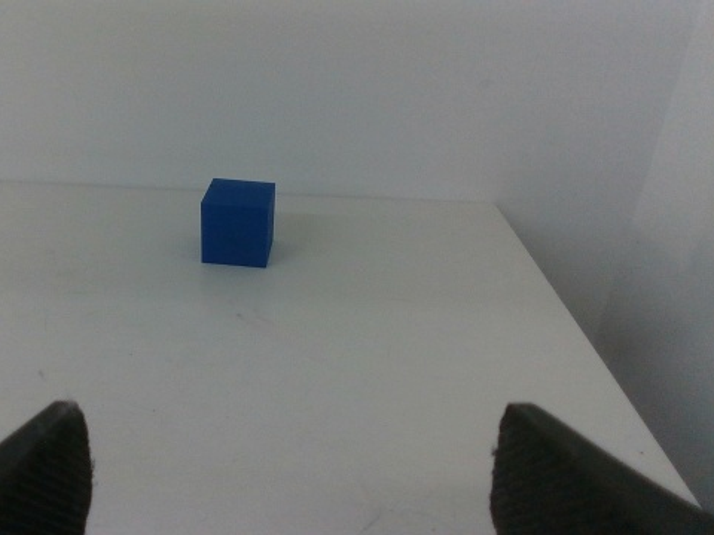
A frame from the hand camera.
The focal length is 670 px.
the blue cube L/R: Left.
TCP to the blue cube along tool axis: 37 centimeters.
